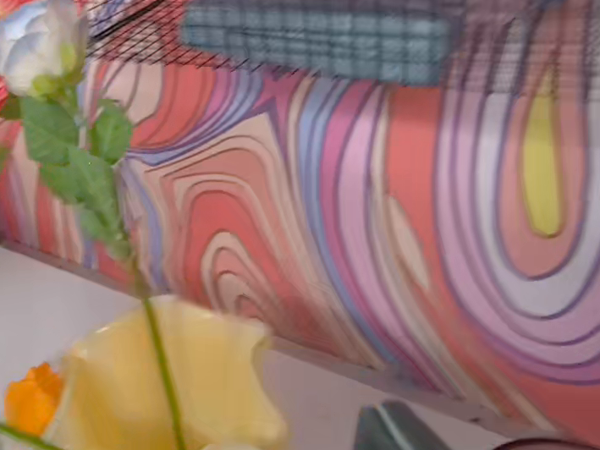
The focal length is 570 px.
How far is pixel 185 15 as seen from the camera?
35.8 centimetres

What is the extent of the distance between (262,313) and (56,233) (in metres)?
0.345

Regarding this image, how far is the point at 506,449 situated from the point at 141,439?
222mm

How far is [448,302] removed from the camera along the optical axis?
63.5 centimetres

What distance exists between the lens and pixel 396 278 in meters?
0.644

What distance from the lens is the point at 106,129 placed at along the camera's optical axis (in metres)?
0.365

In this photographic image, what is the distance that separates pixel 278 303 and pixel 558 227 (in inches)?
12.03

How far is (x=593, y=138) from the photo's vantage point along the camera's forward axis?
20.10 inches

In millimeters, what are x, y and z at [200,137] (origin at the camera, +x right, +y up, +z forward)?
(-117, 94, 651)

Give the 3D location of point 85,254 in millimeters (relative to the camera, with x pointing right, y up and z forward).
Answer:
(-327, -45, 834)

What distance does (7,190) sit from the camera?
0.839m

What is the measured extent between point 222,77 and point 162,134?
116 mm

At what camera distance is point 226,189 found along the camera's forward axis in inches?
26.46

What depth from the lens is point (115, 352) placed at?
1.292 ft

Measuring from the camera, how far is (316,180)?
0.622 m

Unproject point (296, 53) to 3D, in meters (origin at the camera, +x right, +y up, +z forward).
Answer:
(-0.003, 0.094, 0.336)
